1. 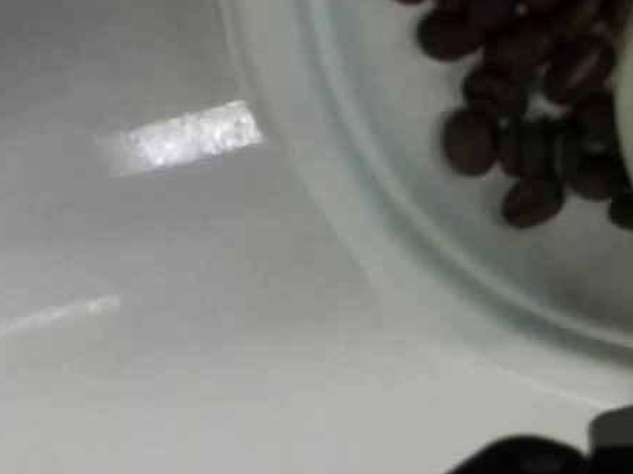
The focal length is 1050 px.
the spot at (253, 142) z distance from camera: 180 millimetres
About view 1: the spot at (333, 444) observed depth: 207 millimetres
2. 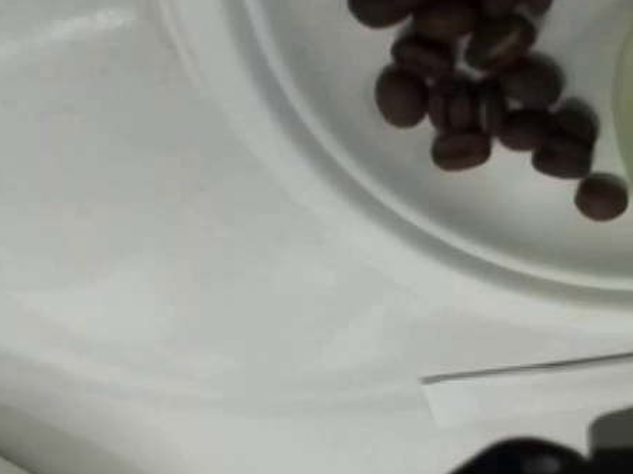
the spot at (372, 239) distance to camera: 211 millimetres
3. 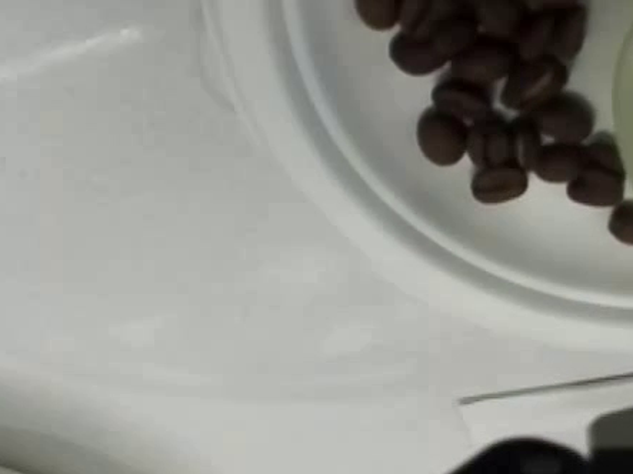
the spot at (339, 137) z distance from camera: 201 millimetres
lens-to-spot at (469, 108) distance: 188 millimetres
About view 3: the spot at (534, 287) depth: 218 millimetres
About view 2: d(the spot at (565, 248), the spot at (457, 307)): 29 millimetres
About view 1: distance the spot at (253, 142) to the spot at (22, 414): 77 millimetres
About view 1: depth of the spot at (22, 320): 207 millimetres
